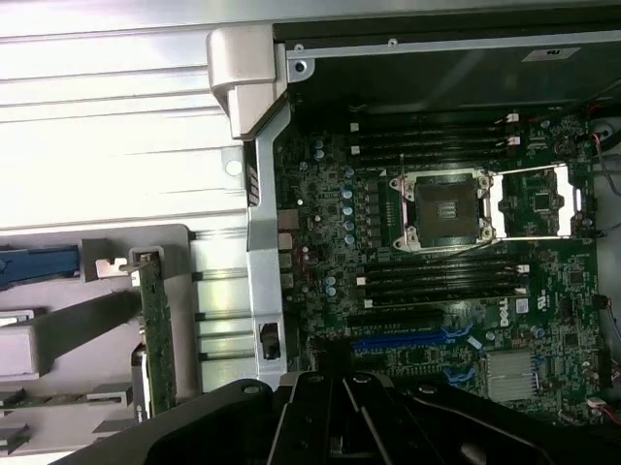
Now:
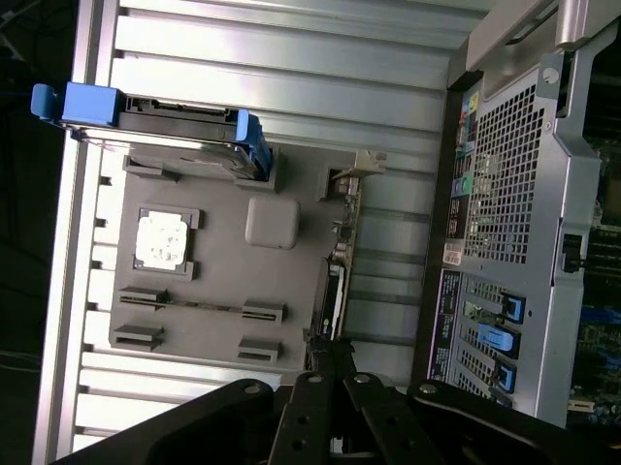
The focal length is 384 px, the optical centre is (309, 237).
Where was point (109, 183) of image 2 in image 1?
out of view
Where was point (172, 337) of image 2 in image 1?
[35, 433]
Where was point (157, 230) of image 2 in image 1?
out of view
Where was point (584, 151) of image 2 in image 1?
[266, 240]
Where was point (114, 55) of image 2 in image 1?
out of view
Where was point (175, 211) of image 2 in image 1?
[10, 316]
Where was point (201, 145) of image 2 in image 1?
out of view
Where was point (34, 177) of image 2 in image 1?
out of view
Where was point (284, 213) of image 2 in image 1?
[20, 343]
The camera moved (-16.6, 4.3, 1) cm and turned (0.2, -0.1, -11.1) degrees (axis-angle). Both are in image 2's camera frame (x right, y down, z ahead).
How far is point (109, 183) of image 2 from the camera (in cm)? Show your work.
Same point in image 1: out of view, so can't triangulate
Depth ~ 36.6 cm
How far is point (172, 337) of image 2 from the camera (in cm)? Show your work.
Same point in image 1: (35, 433)
Lens distortion: small
With the camera's turn undone = (35, 433) rotated by (-0.2, 0.1, 11.1) degrees = (3, 378)
Parallax in x = 3 - 172 = -169 px
Pixels from centre = 3 - 309 = -306 px
Depth = (focal length * move right - pixels from centre * move ahead) / parallax = (384 * (-16.6) - (-306) * 1) / (-169) = (-6374.4 - (-306)) / (-169) = -6068.4 / (-169) = 35.9 cm
